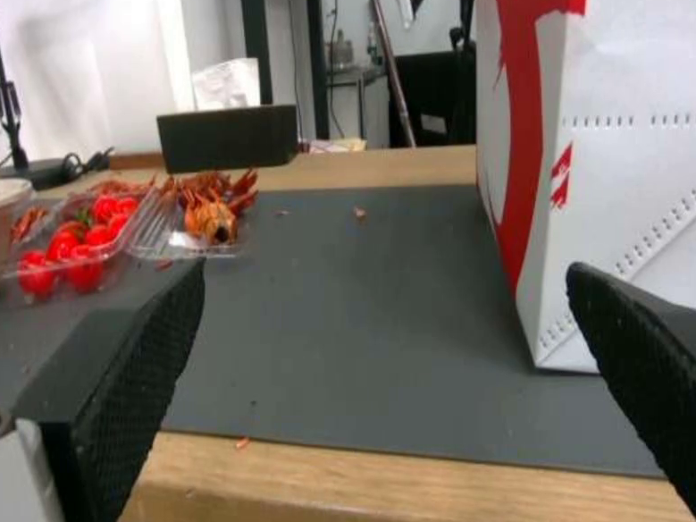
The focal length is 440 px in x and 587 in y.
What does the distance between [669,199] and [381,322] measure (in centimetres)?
15.9

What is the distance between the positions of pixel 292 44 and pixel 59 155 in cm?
63.3

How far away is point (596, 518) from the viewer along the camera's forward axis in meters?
0.15

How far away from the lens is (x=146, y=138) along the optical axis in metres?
0.86

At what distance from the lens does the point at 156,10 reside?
0.81 m

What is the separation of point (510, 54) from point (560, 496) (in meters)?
0.19

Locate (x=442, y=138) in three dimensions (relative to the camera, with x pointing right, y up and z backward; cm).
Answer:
(56.6, 54.9, -259.1)

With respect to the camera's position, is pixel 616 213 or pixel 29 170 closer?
pixel 616 213

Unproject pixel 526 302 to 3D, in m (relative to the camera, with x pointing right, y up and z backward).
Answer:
(0.096, -0.017, -0.233)

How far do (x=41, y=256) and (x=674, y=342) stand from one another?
447 mm

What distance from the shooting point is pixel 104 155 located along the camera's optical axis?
0.86m

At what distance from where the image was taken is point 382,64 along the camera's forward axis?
8.128 ft

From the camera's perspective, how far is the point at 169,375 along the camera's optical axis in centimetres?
10.1

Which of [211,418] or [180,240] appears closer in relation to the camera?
[211,418]

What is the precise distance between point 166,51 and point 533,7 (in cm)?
75.6

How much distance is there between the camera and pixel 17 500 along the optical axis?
63 mm

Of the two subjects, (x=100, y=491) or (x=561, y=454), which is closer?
(x=100, y=491)

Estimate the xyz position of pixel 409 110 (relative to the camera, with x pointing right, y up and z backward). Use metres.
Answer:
(0.377, 0.694, -2.652)

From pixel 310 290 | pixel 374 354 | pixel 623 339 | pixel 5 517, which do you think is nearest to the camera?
pixel 5 517

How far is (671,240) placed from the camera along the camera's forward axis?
189 millimetres

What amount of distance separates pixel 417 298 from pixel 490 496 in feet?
0.48

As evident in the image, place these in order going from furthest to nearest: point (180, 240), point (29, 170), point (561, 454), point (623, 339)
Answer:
point (29, 170), point (180, 240), point (561, 454), point (623, 339)

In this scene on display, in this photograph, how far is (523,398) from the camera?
0.686ft
